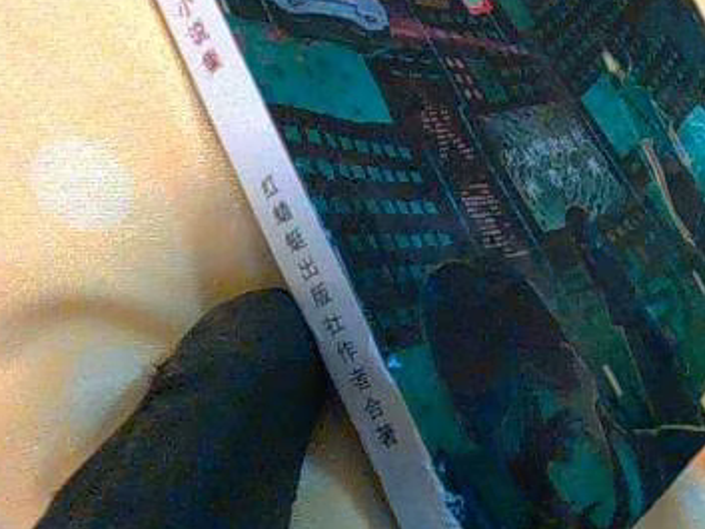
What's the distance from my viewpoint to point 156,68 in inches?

4.1 inches

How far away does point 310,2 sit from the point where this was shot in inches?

4.4 inches

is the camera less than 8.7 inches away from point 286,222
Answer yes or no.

yes

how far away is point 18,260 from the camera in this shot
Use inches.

3.7 inches

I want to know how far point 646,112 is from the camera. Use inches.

6.2 inches

